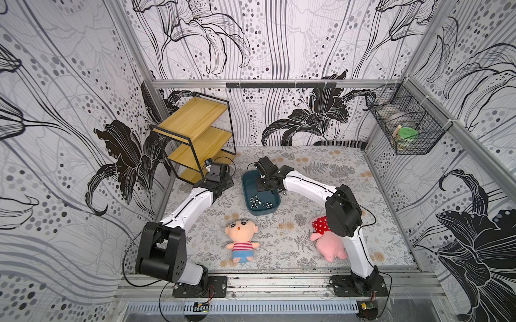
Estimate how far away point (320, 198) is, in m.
0.57
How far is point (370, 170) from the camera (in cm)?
112.3
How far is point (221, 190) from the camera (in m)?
0.67
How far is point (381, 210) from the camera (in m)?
0.96
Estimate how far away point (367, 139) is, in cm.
122.5
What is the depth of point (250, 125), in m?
1.16
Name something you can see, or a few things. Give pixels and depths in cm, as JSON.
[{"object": "pile of silver wing nuts", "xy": [255, 202], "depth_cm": 97.9}]
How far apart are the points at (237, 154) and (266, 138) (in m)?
0.21
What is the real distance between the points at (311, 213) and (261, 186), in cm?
29.6
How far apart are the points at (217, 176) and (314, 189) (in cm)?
32.9
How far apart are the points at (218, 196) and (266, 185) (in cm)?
22.6
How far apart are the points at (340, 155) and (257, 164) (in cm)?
65.3
